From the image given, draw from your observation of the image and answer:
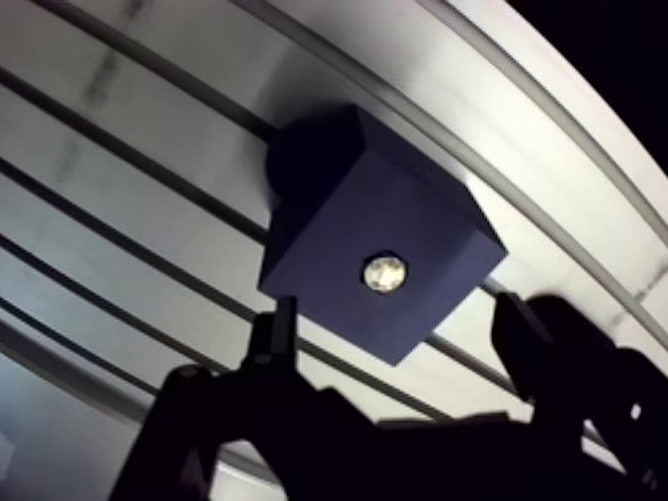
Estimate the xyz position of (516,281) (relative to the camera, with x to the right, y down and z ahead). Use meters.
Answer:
(0.110, 0.019, 0.293)

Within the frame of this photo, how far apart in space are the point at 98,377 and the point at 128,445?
0.064 meters

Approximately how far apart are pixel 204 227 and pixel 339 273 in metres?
0.101

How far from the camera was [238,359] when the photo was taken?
320 millimetres

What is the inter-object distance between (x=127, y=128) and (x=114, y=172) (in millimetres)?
27

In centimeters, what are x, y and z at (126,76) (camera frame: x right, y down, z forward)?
(-10.3, -8.7, 23.0)

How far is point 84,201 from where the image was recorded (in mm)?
262

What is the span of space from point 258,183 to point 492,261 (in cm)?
12.5

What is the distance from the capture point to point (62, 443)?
35.2 centimetres

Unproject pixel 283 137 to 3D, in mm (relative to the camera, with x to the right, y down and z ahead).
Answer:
(-24, -54, 239)

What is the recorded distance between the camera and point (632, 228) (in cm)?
27.7

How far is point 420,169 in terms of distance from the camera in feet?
0.698

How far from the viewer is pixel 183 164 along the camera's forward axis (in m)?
0.254

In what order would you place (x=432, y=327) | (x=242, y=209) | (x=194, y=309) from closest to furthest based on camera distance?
(x=432, y=327) < (x=242, y=209) < (x=194, y=309)

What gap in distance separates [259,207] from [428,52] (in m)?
0.118

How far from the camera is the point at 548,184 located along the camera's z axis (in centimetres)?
26.3

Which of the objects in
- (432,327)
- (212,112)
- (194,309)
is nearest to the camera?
(432,327)

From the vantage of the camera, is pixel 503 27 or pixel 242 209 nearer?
pixel 503 27

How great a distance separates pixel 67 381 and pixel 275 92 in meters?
0.248

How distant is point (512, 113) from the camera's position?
24.3cm

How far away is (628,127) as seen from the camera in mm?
247

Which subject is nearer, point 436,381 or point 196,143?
point 196,143

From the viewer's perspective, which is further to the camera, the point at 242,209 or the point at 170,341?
the point at 170,341
